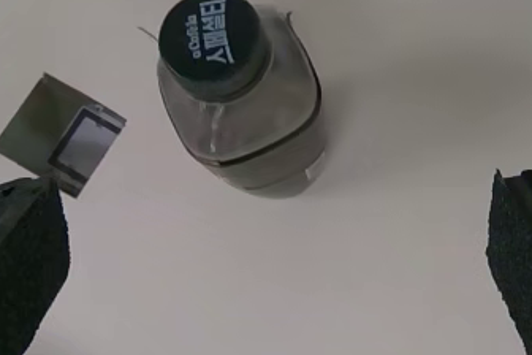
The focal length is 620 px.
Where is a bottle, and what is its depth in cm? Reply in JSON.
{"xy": [238, 80], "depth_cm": 22.7}
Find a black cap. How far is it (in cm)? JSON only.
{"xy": [214, 45], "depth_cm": 22.4}
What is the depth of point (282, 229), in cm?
36.9
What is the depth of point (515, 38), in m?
0.39
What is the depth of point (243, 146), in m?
0.26
